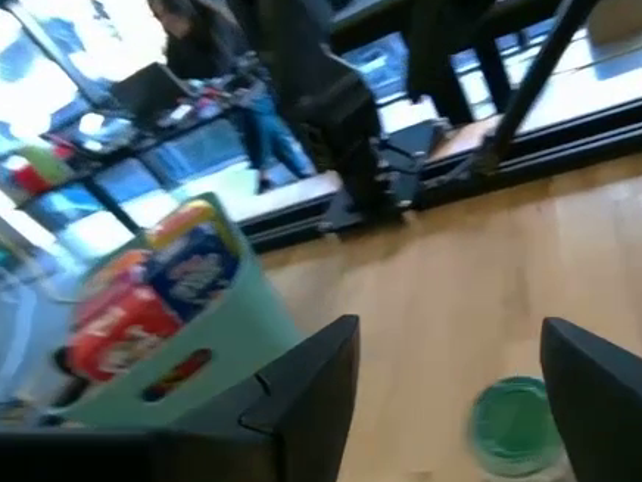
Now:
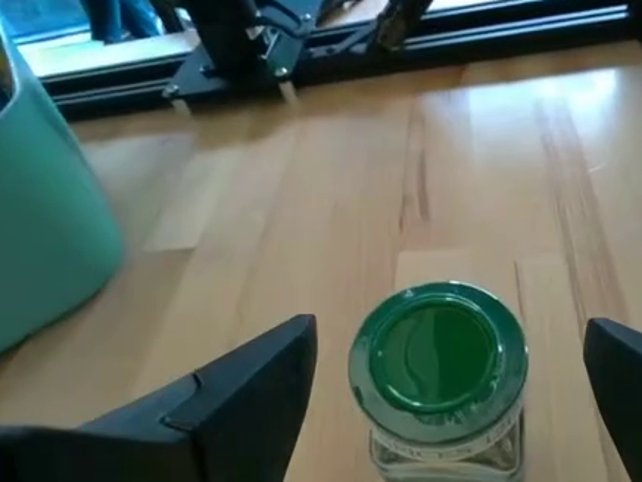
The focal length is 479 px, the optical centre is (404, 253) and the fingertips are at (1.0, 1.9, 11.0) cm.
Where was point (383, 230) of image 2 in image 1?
[492, 326]
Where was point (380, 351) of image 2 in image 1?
[483, 421]
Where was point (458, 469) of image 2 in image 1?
out of view
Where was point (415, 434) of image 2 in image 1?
[502, 469]
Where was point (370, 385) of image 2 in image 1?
[475, 440]
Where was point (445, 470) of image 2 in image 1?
out of view
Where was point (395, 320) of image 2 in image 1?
[491, 401]
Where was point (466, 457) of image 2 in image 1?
out of view
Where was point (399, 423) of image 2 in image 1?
[493, 463]
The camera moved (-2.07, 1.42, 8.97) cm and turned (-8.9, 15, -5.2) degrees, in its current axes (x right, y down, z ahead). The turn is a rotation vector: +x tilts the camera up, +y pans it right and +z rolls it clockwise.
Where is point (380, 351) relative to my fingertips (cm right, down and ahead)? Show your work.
Match in image 1: (483, 421)
Lens distortion: small
With the camera's turn undone = (483, 421) rotated by (8.9, -15, 5.2) degrees = (344, 341)
Shift in x = 344 - 380 = -36 px
Pixels from centre = 344 - 404 = -60 px
Depth = (focal length * move right - pixels from centre * move ahead) / shift = (479 * (-2.07) - (-60) * 8.97) / (-36) = (-991.53 - (-538.2)) / (-36) = -453.33 / (-36) = 12.6 cm
Right of the camera = (x - centre x) * depth / focal length = (380 - 404) * 12.6 / 479 = -0.6 cm
Down from the camera = (y - centre y) * depth / focal length = (351 - 253) * 12.6 / 479 = 2.6 cm
Offset = (right, down, depth) - fingertips = (-0.6, 2.6, 12.6) - (1.0, 1.9, 11.0) = (-1.6, 0.7, 1.6) cm
Between the fingers? maybe
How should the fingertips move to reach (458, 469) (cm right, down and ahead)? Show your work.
Match in image 1: out of view, so can't triangulate
Depth ~ 11.9 cm
Right of the camera = (x - centre x) * depth / focal length = (458 - 404) * 11.9 / 479 = 1.3 cm
Down from the camera = (y - centre y) * depth / focal length = (469 - 253) * 11.9 / 479 = 5.4 cm
Offset = (right, down, depth) - fingertips = (1.3, 5.4, 11.9) - (1.0, 1.9, 11.0) = (0.3, 3.5, 0.9) cm
Between the fingers? no
